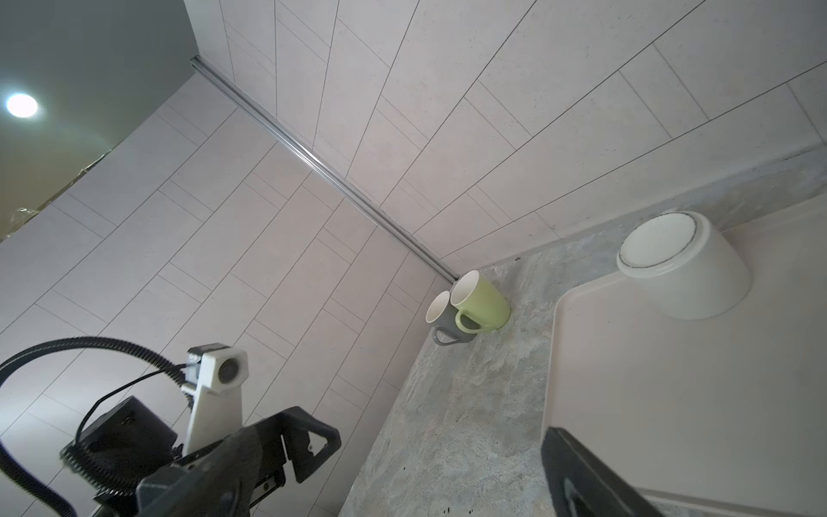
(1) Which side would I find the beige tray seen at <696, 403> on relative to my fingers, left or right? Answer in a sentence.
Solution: With respect to the fingers, the beige tray seen at <696, 403> is located on the right.
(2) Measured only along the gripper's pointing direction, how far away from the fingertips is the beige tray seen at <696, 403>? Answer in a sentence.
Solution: Measured along the approach axis, the fingertips are short of the beige tray seen at <696, 403> by 136 mm.
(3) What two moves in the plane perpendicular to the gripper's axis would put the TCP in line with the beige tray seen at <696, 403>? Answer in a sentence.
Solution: To center the beige tray seen at <696, 403> on the tool axis, the gripper moves 282 mm right and 138 mm down.
